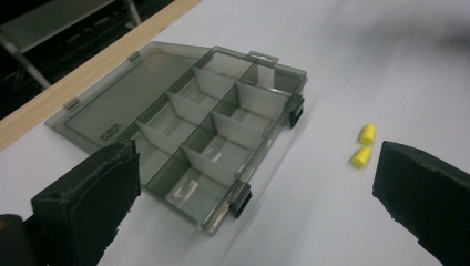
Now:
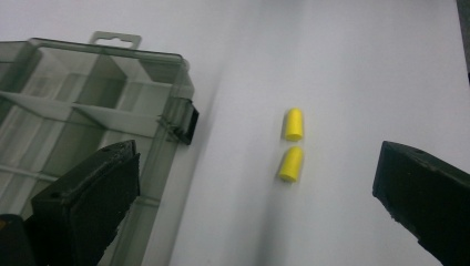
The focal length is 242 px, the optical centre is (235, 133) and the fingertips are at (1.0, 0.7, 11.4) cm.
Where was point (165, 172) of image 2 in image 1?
[275, 137]
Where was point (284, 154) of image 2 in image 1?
[357, 151]
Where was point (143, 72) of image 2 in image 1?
[271, 80]
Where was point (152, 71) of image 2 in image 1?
[278, 80]
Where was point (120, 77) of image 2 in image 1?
[253, 81]
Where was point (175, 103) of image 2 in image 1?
[295, 98]
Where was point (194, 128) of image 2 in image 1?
[298, 119]
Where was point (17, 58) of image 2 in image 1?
[202, 57]
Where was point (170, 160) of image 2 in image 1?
[279, 131]
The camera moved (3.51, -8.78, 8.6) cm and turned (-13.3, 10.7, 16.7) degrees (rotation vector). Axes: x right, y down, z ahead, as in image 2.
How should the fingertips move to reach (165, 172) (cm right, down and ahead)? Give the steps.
In image 1: (275, 137)
Lens distortion: small
Corrected for the turn = (275, 137) rotated by (13.3, -10.7, -16.7) degrees = (222, 76)
Parallax in y = 76 - 172 = -96 px
Pixels from centre = 76 - 133 = -57 px
Depth = (focal length * move down - pixels from centre * move ahead) / parallax = (242 * (-8.78) - (-57) * 8.6) / (-96) = (-2124.76 - (-490.2)) / (-96) = -1634.56 / (-96) = 17.0 cm
Right of the camera = (x - centre x) * depth / focal length = (165 - 235) * 17.0 / 242 = -4.9 cm
Down from the camera = (y - centre y) * depth / focal length = (172 - 133) * 17.0 / 242 = 2.7 cm
Offset = (right, down, depth) - fingertips = (-4.9, 2.7, 17.0) - (1.0, 0.7, 11.4) = (-5.9, 2.0, 5.6) cm
Would closing now pinch that exact spot? no
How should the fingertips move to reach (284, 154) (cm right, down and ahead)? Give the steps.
In image 1: (357, 151)
Lens distortion: small
Corrected for the turn = (357, 151) rotated by (13.3, -10.7, -16.7) degrees = (299, 68)
Parallax in y = 68 - 154 = -86 px
Pixels from centre = 68 - 133 = -65 px
Depth = (focal length * move down - pixels from centre * move ahead) / parallax = (242 * (-8.78) - (-65) * 8.6) / (-86) = (-2124.76 - (-559)) / (-86) = -1565.76 / (-86) = 18.2 cm
Right of the camera = (x - centre x) * depth / focal length = (284 - 235) * 18.2 / 242 = 3.7 cm
Down from the camera = (y - centre y) * depth / focal length = (154 - 133) * 18.2 / 242 = 1.6 cm
Offset = (right, down, depth) - fingertips = (3.7, 1.6, 18.2) - (1.0, 0.7, 11.4) = (2.7, 0.9, 6.8) cm
Would closing now pinch that exact spot? no
